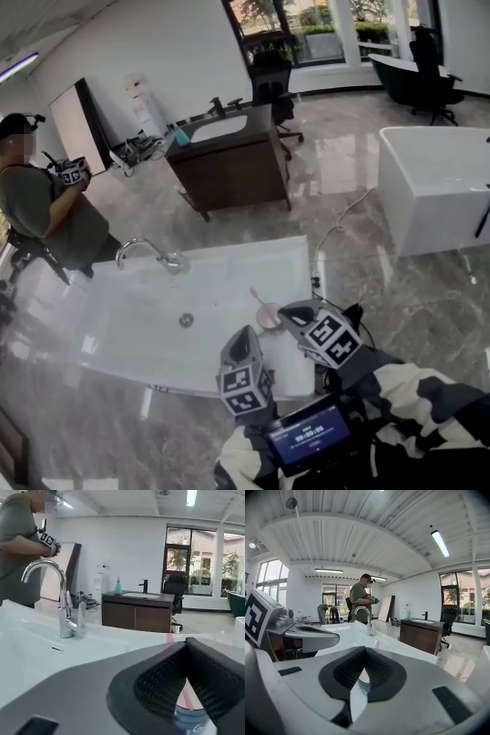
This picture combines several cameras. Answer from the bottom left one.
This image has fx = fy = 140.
<question>The point at column 76, row 540 closer than 2.5 metres to the lens? Return a boolean.</question>
<answer>False</answer>
<question>How much deeper does the point at column 193, row 524 sit in the image than the point at column 227, row 509? No need to be exact.</question>
<answer>By about 0.9 metres.</answer>
<question>what depth is the point at column 231, row 553 at
No need to be exact.</question>
<answer>Roughly 2.7 metres from the viewpoint.</answer>
<question>Next: the point at column 66, row 645 or the point at column 152, row 549, which is closer to the camera?</question>
<answer>The point at column 66, row 645 is nearer the lens.</answer>
<question>Tell me how far into the scene the point at column 175, row 570 sits, measured from the camera. No need to be exact.</question>
<answer>That's 3.5 metres.</answer>
